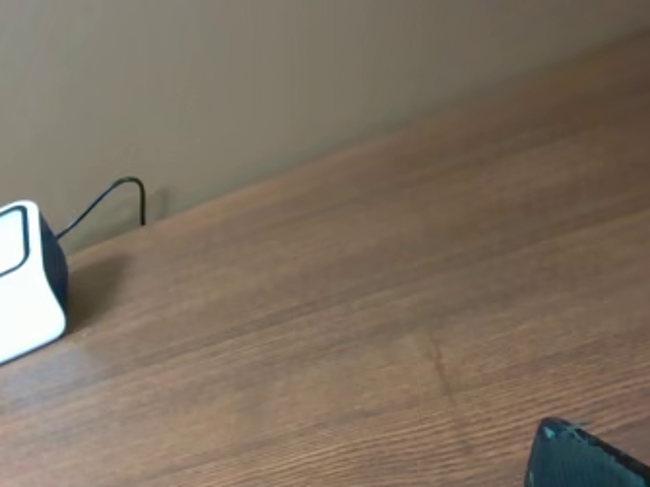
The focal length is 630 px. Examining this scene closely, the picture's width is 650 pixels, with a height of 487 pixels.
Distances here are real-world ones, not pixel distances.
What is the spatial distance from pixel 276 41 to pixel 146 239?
228 mm

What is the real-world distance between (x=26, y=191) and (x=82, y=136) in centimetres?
8.7

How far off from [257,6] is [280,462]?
40.7cm

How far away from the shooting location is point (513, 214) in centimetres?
44.6

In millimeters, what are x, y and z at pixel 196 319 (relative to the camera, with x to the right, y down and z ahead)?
(-96, 56, 461)

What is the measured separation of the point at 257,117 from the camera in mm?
613

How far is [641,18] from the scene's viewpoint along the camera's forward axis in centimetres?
62.9

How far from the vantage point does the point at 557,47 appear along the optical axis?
630 millimetres

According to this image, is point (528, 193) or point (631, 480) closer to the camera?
point (631, 480)

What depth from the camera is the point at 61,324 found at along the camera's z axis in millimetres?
491

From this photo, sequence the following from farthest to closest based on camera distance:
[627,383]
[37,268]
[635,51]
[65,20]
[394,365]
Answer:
1. [635,51]
2. [65,20]
3. [37,268]
4. [394,365]
5. [627,383]

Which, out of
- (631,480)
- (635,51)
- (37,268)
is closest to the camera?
(631,480)

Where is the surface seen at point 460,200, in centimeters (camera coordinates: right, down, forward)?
(9.7, -3.2, 48.2)

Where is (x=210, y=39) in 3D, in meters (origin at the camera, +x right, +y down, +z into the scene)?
(-0.107, -0.190, 0.570)

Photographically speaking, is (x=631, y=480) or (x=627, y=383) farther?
(x=627, y=383)

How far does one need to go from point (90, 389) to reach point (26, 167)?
0.921 feet

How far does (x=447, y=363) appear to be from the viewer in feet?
1.16

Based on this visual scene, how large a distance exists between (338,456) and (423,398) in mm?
53

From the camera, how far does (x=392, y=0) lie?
0.58 meters

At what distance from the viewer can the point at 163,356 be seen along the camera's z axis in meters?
0.43

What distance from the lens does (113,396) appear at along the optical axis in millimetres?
413

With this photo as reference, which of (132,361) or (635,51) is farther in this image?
(635,51)

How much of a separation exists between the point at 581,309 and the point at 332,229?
0.661 ft
